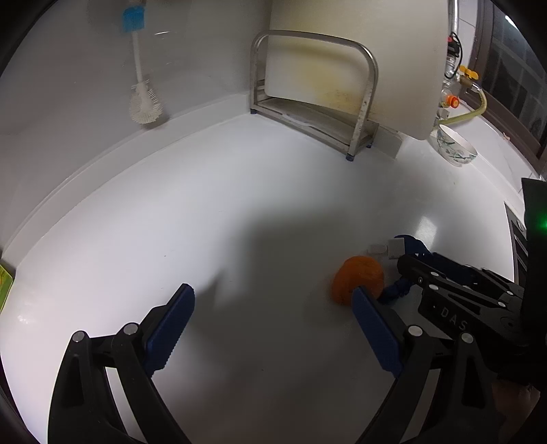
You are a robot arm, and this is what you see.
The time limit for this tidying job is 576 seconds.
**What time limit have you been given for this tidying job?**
576 seconds

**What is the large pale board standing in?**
A metal rack

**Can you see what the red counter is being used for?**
The counter is white, not red.

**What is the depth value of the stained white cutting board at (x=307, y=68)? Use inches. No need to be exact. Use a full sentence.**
From the lens, the stained white cutting board at (x=307, y=68) is about 9 in away.

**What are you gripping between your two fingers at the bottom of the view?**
Nothing is gripped between them

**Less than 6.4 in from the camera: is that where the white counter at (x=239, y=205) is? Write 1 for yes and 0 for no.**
0

